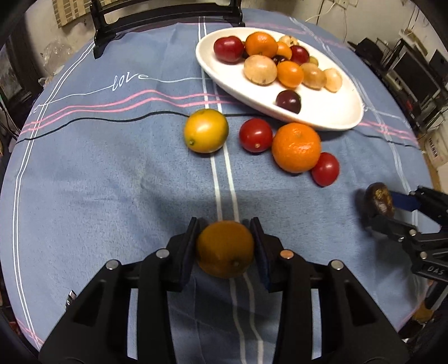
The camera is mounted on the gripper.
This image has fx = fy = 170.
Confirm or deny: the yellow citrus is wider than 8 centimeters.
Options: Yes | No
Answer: No
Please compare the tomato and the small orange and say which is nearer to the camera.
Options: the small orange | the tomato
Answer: the small orange
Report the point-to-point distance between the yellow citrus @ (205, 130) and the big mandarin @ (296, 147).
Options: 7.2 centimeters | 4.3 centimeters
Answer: 7.2 centimeters
